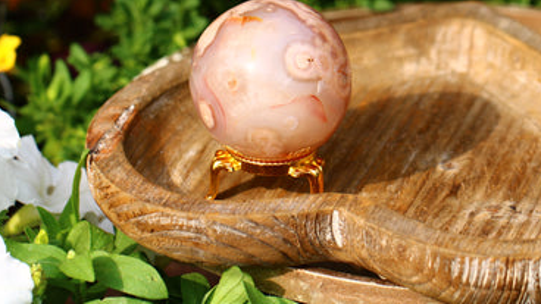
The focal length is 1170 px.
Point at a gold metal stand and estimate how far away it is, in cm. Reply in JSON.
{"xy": [266, 169], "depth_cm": 47.2}
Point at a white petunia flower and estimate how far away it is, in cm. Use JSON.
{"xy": [53, 184], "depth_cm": 51.7}
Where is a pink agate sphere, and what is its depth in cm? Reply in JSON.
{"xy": [271, 80], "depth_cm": 44.6}
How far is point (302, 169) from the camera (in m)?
0.468
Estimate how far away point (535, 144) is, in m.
0.509
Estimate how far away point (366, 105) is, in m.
0.544
